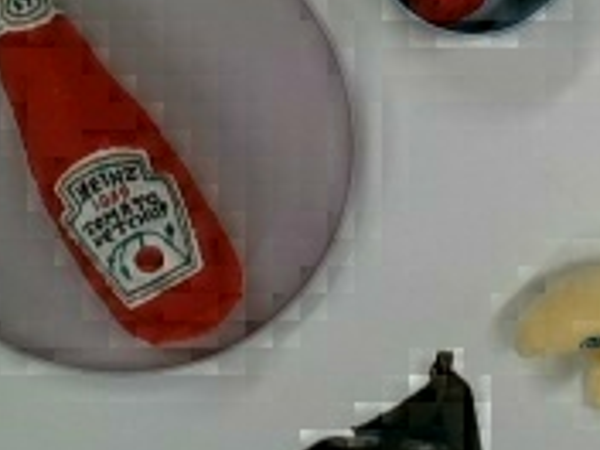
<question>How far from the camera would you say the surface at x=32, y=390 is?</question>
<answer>The surface at x=32, y=390 sits about 59.8cm away.</answer>
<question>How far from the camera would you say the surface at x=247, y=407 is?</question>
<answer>The surface at x=247, y=407 sits about 58.5cm away.</answer>
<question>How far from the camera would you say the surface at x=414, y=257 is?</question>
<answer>The surface at x=414, y=257 sits about 57.7cm away.</answer>
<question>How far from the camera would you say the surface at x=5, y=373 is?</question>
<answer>The surface at x=5, y=373 sits about 60.0cm away.</answer>
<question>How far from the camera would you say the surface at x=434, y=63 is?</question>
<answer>The surface at x=434, y=63 sits about 57.9cm away.</answer>
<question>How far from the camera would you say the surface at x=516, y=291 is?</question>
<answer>The surface at x=516, y=291 sits about 57.1cm away.</answer>
